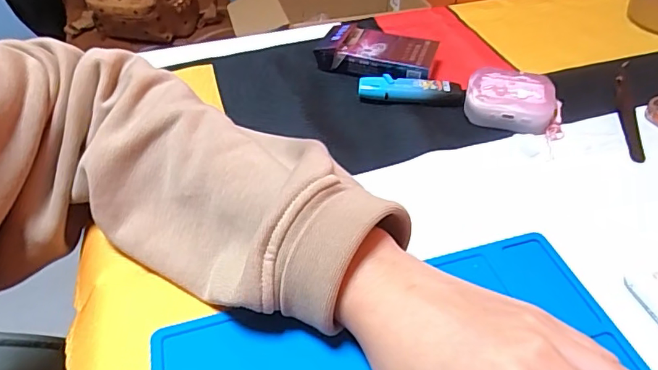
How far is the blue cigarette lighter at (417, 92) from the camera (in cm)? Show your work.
Edge pixels: (357, 86), (464, 95)
True span ≈ 8.8 cm
Apparent span = √((464 - 357)² + (95 - 86)²) = 107 px
Focal length ≈ 500 px
Distance from the camera = focal length × true span / apparent span = 500 × 8.8 / 107 = 41.1 cm
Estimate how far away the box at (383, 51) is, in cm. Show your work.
Edge pixels: (316, 44), (434, 62)
True span ≈ 10.7 cm
Apparent span = √((434 - 316)² + (62 - 44)²) = 119 px
Distance from the camera = focal length × true span / apparent span = 500 × 10.7 / 119 = 45.0 cm
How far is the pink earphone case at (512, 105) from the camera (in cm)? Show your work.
Edge pixels: (465, 95), (560, 109)
True span ≈ 7.4 cm
Apparent span = √((560 - 465)² + (109 - 95)²) = 96 px
Distance from the camera = focal length × true span / apparent span = 500 × 7.4 / 96 = 38.5 cm
